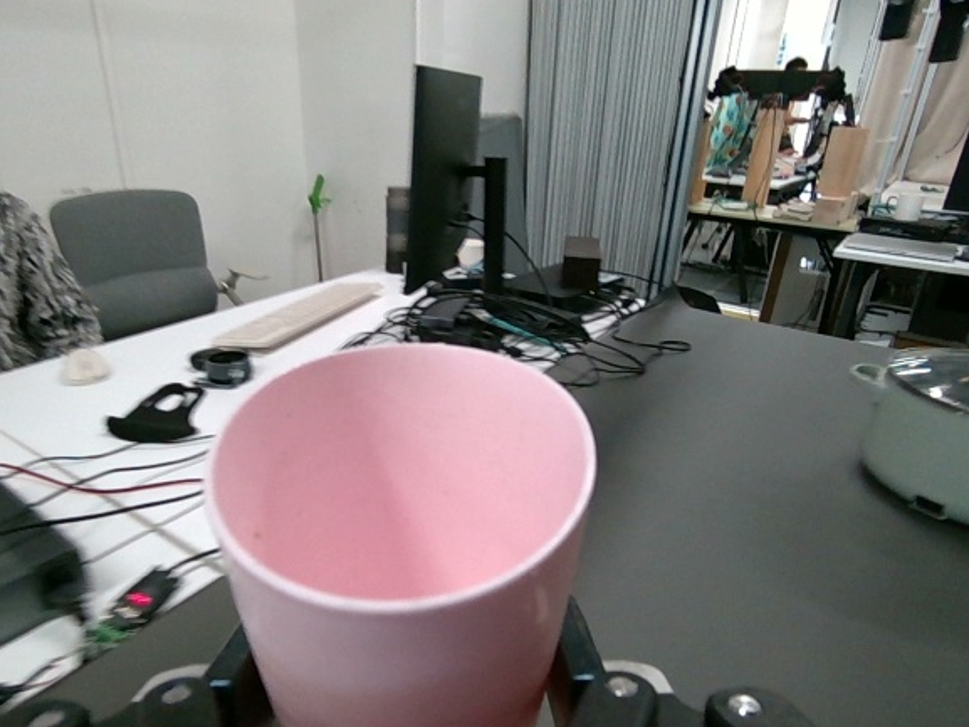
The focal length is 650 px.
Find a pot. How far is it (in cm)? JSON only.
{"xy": [926, 447], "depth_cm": 71.2}
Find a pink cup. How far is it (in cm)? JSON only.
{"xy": [398, 489], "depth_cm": 15.7}
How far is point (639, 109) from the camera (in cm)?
239.5
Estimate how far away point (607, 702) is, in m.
0.110
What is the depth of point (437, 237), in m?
1.053
